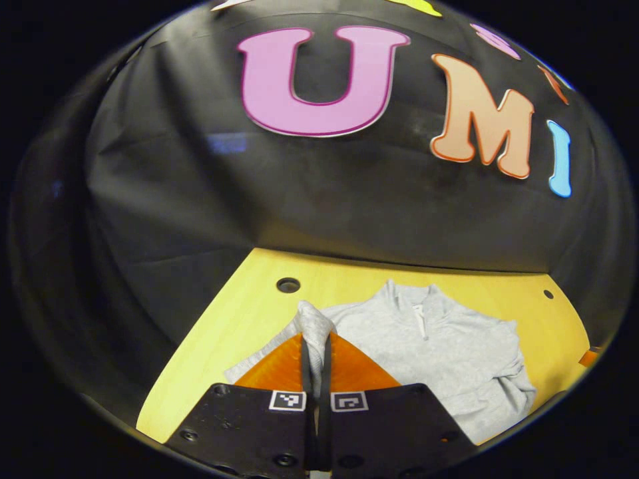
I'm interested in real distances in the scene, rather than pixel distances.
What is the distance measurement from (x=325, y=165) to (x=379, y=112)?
0.507 ft

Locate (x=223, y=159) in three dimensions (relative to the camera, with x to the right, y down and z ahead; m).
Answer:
(-0.198, -0.187, 0.379)

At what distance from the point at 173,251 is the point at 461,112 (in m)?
0.747

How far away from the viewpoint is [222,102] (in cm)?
30.3

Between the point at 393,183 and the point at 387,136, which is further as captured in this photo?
the point at 393,183

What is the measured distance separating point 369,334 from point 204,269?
450 millimetres

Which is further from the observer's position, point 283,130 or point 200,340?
point 283,130

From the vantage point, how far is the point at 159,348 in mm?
520

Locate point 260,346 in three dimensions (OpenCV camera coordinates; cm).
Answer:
(-9.6, 19.6, 29.6)

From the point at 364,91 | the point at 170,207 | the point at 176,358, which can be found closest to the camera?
the point at 176,358

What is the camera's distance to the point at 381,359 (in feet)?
0.879

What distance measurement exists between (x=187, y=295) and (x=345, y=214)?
521mm

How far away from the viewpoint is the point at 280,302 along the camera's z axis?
0.395 metres

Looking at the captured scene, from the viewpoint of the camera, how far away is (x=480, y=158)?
0.320 metres

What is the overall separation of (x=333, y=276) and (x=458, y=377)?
1.172 ft

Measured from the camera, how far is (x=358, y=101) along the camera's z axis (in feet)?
0.960

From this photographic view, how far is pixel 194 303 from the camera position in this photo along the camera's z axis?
55.0cm

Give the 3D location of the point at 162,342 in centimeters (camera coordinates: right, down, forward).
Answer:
(-59.2, 43.8, 54.5)

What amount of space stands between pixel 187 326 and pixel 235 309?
41.6cm

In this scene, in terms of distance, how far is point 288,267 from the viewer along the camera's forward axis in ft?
1.646

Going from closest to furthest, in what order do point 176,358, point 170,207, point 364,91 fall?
point 176,358 < point 364,91 < point 170,207

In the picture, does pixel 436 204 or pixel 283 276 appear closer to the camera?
pixel 436 204

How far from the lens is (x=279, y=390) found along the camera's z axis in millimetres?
67
